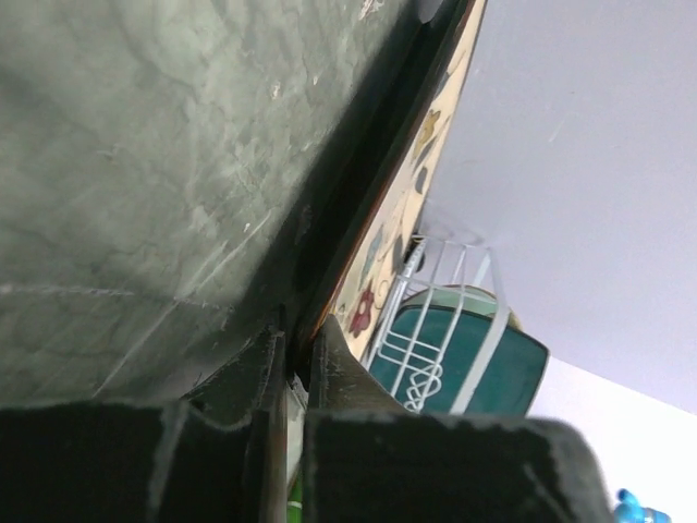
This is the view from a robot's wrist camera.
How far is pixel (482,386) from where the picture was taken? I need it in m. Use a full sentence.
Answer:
The depth of pixel (482,386) is 0.525 m.
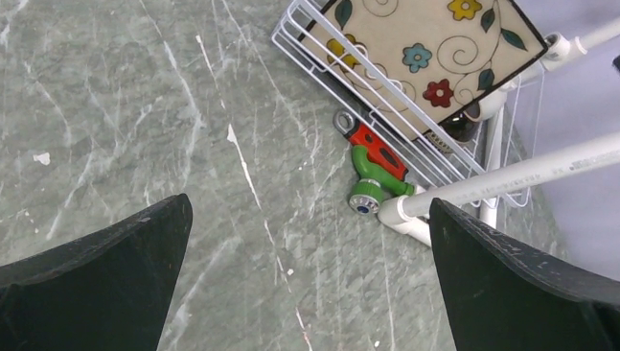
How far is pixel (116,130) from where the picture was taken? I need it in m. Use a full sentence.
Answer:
The depth of pixel (116,130) is 0.398 m.
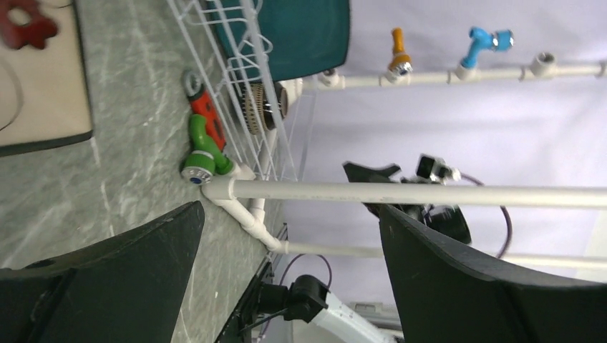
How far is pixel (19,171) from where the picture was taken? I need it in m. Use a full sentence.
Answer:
The depth of pixel (19,171) is 0.208 m.
